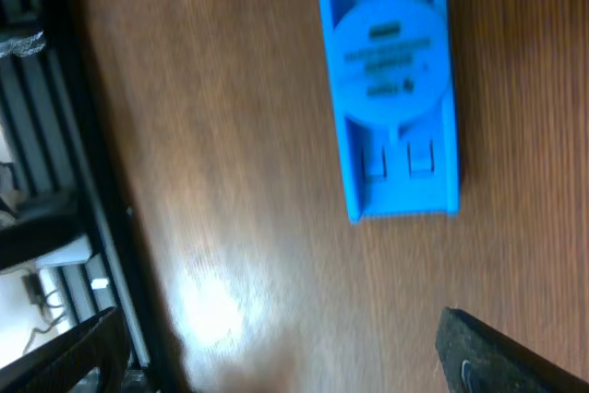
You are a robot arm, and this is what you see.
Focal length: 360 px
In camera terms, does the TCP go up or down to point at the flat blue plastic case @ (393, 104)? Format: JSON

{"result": "up"}

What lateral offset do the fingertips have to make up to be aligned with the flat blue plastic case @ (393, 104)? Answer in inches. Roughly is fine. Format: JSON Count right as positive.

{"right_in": 2}

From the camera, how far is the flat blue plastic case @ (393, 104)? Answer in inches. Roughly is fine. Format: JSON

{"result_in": 6}

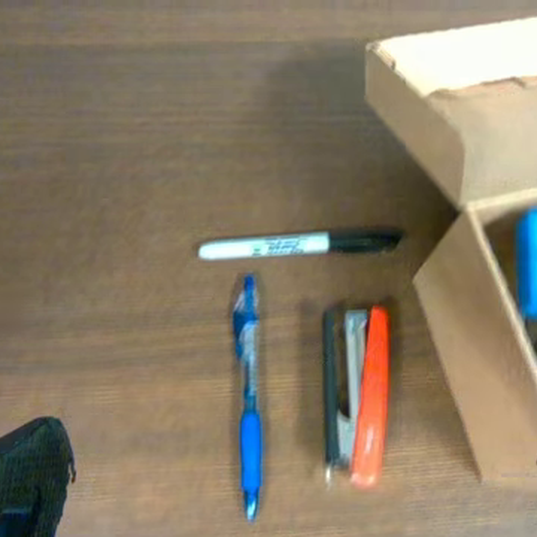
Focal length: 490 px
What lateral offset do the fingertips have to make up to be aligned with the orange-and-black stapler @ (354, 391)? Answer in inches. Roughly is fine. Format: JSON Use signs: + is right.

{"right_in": 1}

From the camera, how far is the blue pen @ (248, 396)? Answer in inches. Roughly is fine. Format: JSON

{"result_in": 11}

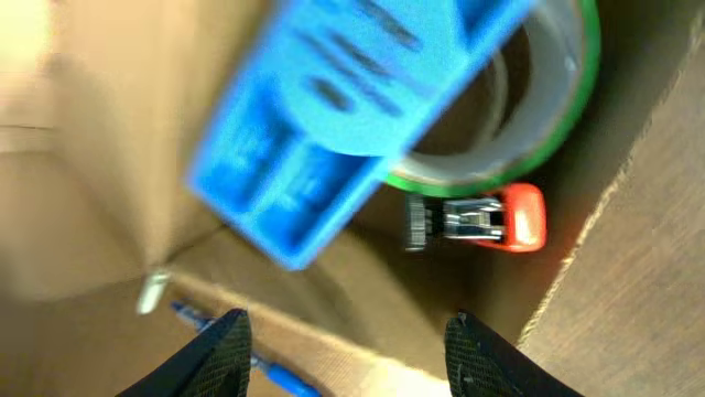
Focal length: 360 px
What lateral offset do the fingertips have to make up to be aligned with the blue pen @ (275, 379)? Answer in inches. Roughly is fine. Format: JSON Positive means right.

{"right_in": -2}

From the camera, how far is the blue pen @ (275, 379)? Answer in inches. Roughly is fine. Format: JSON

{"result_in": 10}

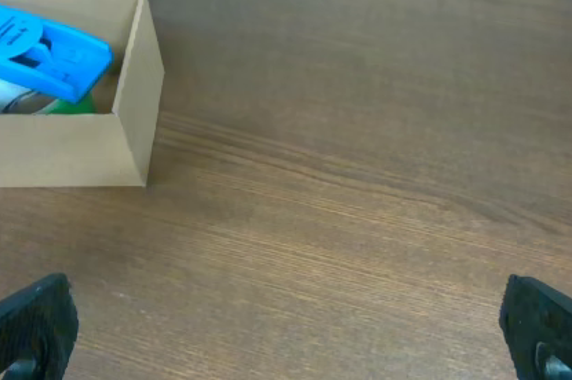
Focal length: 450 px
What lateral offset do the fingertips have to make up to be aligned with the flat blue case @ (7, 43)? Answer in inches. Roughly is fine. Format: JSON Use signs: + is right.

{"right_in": -8}

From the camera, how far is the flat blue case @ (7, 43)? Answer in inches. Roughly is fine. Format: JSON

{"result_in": 13}

